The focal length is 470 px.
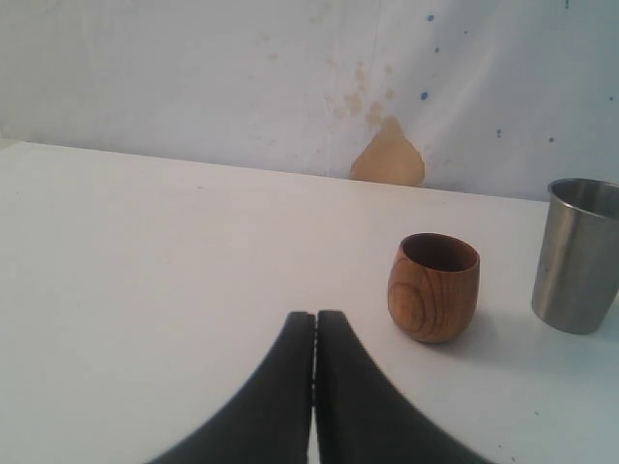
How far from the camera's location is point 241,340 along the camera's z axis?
1.093ft

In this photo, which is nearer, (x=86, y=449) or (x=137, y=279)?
(x=86, y=449)

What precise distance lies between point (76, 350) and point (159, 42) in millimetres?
410

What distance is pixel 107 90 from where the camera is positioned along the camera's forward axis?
2.097 ft

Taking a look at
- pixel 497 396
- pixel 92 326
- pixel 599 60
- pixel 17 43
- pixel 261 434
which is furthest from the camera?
pixel 17 43

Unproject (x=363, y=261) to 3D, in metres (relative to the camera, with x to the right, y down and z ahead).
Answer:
(0.051, 0.047, 0.438)

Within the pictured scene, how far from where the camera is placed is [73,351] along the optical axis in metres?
0.317

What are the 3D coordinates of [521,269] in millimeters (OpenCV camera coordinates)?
(196, 54, 438)

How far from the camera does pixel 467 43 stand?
0.526 metres

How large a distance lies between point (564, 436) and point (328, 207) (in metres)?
0.323

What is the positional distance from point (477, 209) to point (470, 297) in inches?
10.56

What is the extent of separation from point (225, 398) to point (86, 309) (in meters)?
0.141

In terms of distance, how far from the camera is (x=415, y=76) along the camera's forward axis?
0.554 m

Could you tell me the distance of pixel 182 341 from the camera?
0.331m

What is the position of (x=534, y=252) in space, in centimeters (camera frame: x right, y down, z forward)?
(22.1, 4.1, 46.8)

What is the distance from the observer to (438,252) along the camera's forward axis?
1.169 feet

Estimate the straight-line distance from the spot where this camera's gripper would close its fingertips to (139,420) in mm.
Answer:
199

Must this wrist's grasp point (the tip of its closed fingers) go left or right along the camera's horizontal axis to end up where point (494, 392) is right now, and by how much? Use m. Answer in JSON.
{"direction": "right", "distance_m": 0.115}

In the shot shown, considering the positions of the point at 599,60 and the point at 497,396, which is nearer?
the point at 497,396

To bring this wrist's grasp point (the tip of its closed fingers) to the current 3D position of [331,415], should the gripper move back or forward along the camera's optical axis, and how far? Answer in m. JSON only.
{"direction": "back", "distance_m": 0.042}

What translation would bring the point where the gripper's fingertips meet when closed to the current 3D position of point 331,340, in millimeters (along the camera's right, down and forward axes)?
(3, -5, -21)

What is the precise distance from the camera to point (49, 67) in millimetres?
639

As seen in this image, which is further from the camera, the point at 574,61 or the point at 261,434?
the point at 574,61

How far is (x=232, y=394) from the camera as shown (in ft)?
0.948

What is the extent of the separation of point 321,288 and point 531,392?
0.546ft

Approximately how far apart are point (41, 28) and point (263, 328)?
0.519 m

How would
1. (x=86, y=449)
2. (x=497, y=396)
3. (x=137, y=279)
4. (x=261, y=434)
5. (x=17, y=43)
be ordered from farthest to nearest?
(x=17, y=43)
(x=137, y=279)
(x=497, y=396)
(x=86, y=449)
(x=261, y=434)
